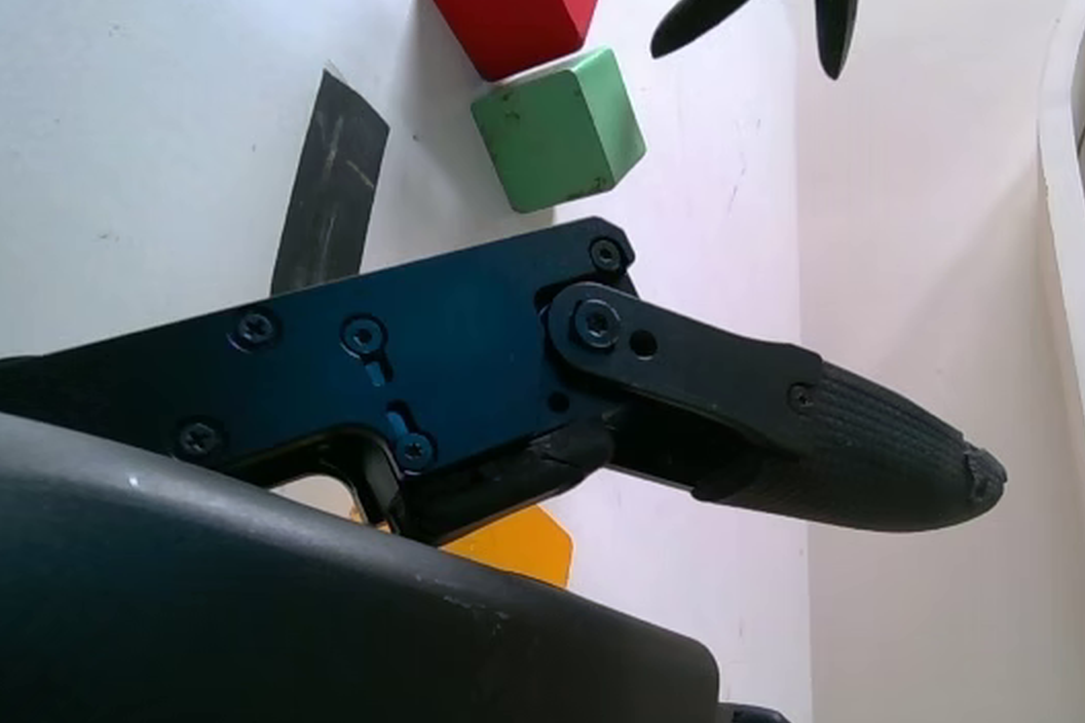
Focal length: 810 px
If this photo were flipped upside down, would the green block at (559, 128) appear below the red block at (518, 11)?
No
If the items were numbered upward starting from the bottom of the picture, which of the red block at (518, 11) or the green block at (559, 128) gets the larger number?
The red block
